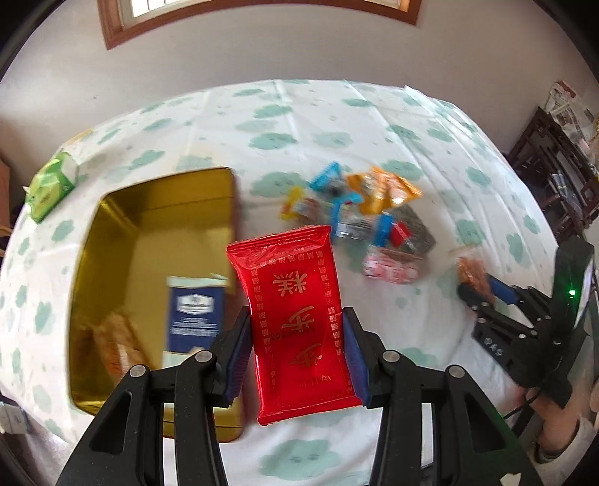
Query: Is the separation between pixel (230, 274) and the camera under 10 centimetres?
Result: Nope
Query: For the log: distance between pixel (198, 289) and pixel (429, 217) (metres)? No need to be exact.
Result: It's about 0.27 metres.
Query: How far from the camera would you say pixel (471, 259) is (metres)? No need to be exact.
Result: Roughly 0.20 metres.
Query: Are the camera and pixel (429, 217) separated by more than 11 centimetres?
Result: Yep
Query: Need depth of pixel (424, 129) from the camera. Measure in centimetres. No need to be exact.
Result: Around 36 centimetres.
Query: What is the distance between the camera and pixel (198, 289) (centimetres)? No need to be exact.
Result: The camera is 18 centimetres from pixel (198, 289).
